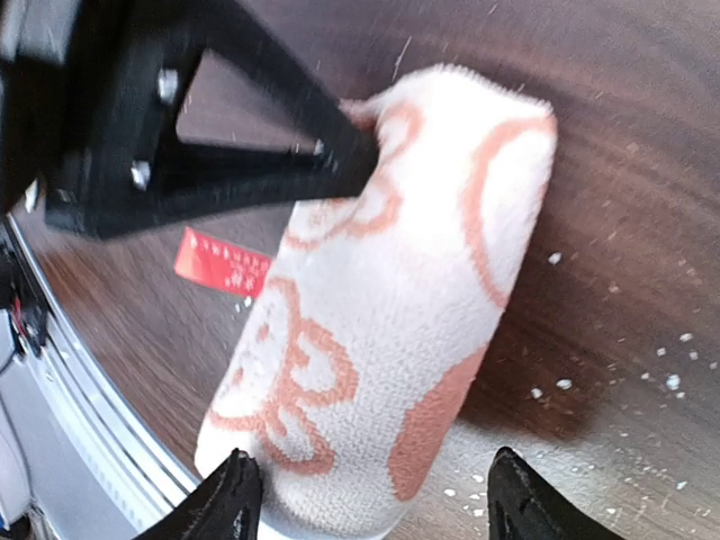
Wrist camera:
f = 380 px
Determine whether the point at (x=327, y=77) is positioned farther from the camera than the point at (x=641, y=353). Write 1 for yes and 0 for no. 1
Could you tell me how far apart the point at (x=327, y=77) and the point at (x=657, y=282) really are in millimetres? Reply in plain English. Looks like 141 millimetres.
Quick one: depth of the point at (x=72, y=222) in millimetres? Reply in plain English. Roughly 67 millimetres from the viewpoint.
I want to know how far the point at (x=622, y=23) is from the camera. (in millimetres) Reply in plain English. I'd say 93 millimetres.
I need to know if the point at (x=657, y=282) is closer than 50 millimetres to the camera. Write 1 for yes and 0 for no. 0
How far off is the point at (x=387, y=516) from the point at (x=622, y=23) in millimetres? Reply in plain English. Roughly 171 millimetres.
